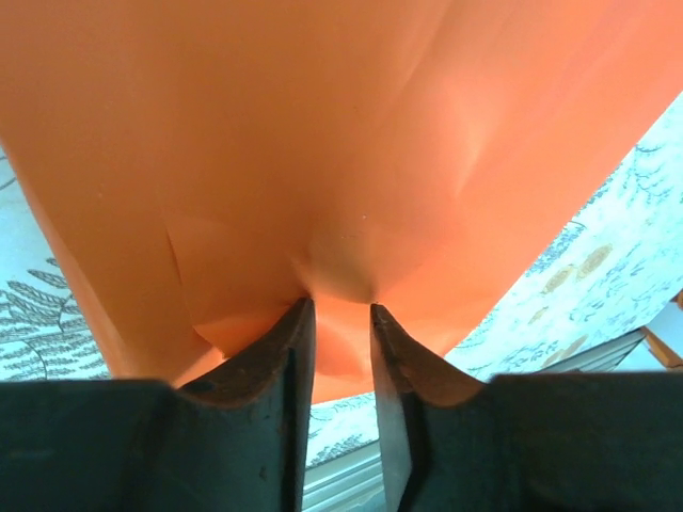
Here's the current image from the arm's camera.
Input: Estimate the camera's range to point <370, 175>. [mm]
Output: 129 mm from the camera.
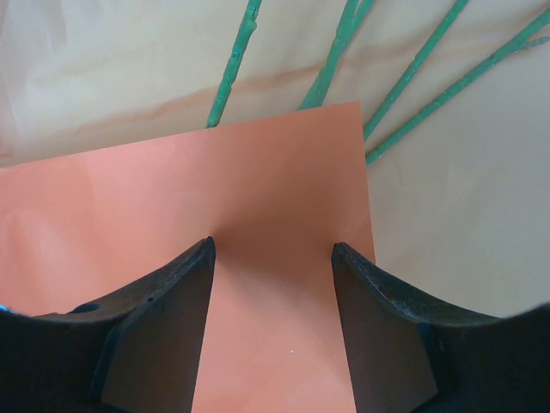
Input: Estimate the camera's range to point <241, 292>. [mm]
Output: 165 mm from the camera.
